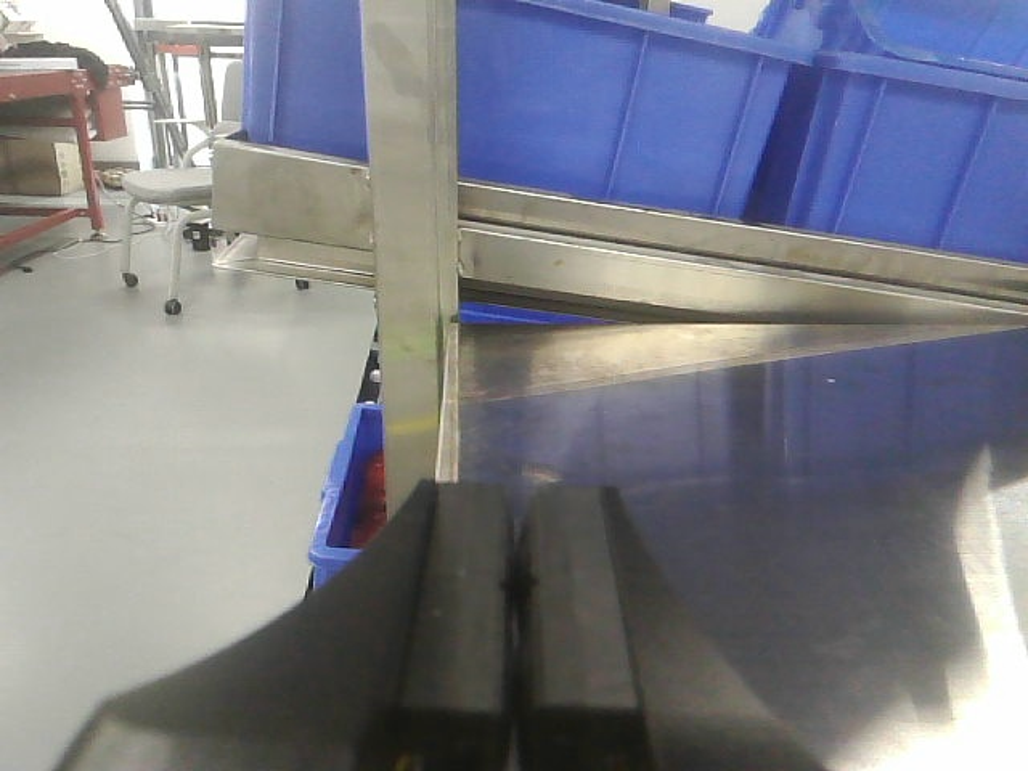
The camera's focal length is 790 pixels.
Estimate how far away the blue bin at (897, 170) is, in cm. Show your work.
True size ≈ 14.8 cm
Endpoints: (887, 239), (915, 63)
Size in the image = √((915 - 887)² + (239 - 63)²) = 178 px
Depth = focal length · true size / size in the image = 790 · 14.8 / 178 = 65.7 cm
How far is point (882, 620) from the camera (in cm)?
31.7
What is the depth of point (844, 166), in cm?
68.7
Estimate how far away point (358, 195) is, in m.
0.616
